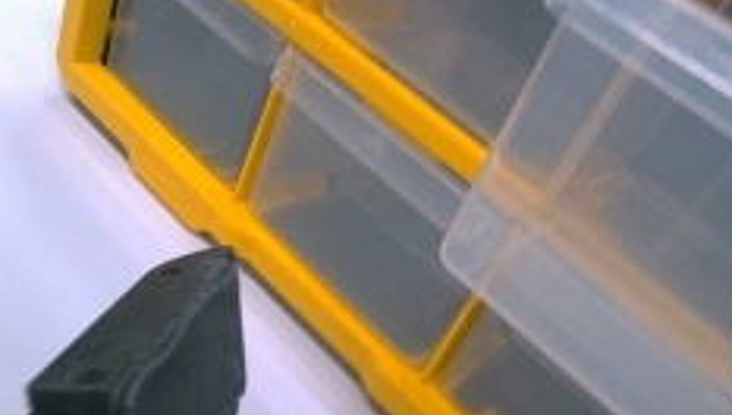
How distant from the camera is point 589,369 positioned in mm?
151

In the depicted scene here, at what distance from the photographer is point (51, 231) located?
0.984 feet

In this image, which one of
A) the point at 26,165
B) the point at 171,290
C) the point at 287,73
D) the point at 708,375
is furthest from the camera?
the point at 26,165

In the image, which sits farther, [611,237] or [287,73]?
[287,73]

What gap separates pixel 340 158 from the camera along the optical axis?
0.908 ft

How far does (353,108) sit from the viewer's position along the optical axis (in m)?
0.262

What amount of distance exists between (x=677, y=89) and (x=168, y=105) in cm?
27.4

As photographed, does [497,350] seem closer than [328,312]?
Yes

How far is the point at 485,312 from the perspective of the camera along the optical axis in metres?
0.248

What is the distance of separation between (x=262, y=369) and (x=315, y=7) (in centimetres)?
14.5

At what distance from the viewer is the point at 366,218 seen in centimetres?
27.5

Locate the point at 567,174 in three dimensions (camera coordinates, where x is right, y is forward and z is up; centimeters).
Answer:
(4.3, 14.4, 0.7)

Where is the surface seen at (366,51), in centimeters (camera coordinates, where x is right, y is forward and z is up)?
(0.1, 26.4, 5.9)

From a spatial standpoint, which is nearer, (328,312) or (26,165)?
(328,312)

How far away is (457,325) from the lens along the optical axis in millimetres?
253

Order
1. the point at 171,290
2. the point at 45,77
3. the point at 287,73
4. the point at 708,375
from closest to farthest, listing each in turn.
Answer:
the point at 171,290 < the point at 708,375 < the point at 287,73 < the point at 45,77

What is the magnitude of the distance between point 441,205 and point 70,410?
0.185 metres

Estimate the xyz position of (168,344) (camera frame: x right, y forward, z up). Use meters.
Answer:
(-0.020, 0.072, -0.014)

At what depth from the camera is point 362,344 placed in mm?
280

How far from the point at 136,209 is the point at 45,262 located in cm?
5.6

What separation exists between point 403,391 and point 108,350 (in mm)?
210

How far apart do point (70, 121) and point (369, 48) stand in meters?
0.184

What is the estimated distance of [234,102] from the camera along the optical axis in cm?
31.2
